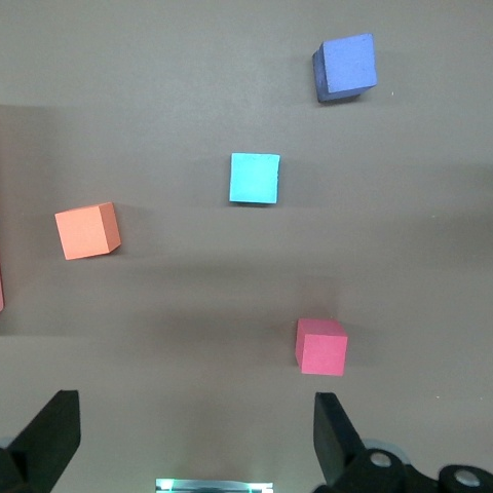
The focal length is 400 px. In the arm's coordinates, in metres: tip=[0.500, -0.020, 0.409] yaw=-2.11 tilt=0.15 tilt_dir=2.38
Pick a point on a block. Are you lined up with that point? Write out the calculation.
Block: at (345, 62)
Where the gripper would land: (226, 227)
Offset right in the picture ≈ 0.145 m
Offset up in the picture ≈ 0.204 m
Picture right, in the arm's axes = (cos(yaw), sin(yaw)) = (cos(-2.11), sin(-2.11)) = (-0.513, -0.858)
Picture up, in the arm's axes = (-sin(yaw), cos(yaw)) = (0.858, -0.513)
Move = offset right × picture right + offset up × picture up = 0.145 × (-0.513, -0.858) + 0.204 × (0.858, -0.513) = (0.101, -0.229) m
Target = tip + move = (0.500, -0.020) + (0.101, -0.229) = (0.601, -0.249) m
Distance to move = √(0.101² + (-0.229)²) = 0.250 m
Lined up (within 0.02 m)? 0.250 ≥ 0.02, so no
